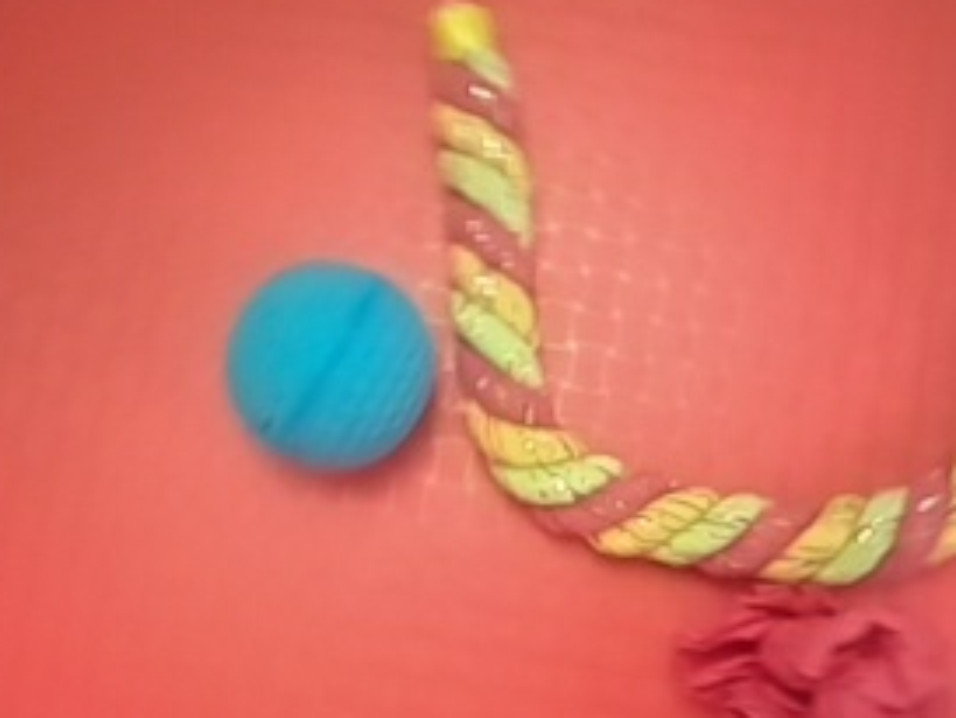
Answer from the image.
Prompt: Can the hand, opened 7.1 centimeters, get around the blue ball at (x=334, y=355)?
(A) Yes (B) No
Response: A

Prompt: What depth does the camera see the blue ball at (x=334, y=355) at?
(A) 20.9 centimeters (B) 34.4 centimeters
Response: A

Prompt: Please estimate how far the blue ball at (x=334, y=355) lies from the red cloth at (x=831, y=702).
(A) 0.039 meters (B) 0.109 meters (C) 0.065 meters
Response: B

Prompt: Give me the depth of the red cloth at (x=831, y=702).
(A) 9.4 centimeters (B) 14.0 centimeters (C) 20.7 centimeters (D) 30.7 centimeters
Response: C

